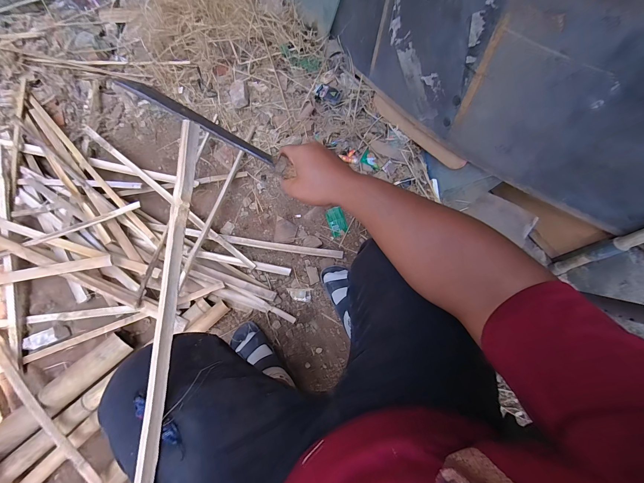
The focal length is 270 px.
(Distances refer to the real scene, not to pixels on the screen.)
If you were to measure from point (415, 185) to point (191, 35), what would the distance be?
1.080 m

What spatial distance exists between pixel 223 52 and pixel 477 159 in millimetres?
1051

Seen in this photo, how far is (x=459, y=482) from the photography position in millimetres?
192

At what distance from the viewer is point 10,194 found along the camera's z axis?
875 mm

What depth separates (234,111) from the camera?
42.52 inches

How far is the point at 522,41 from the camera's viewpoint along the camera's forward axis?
0.554 meters

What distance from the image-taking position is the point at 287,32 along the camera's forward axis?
3.670ft

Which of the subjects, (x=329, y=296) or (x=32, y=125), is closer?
(x=329, y=296)

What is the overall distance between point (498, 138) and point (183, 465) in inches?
34.54

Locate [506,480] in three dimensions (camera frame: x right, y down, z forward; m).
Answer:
(0.138, 0.178, 0.202)

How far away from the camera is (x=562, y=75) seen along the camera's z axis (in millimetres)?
521

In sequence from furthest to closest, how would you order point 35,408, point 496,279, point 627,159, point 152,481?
point 35,408 → point 627,159 → point 152,481 → point 496,279

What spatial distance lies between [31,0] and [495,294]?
220.7cm

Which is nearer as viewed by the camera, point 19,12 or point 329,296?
point 329,296

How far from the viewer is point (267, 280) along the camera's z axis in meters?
0.813

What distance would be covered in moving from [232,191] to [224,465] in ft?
2.616

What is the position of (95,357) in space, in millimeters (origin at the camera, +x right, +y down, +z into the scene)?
(-568, 290, 680)

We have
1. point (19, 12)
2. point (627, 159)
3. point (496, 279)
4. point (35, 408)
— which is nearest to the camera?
point (496, 279)

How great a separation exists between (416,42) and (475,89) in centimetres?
24.9

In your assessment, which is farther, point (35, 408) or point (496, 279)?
point (35, 408)

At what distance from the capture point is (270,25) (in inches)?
44.44

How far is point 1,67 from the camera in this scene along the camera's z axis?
3.388 ft

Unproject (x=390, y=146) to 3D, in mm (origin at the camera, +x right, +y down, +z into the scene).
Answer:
(242, -333, 958)
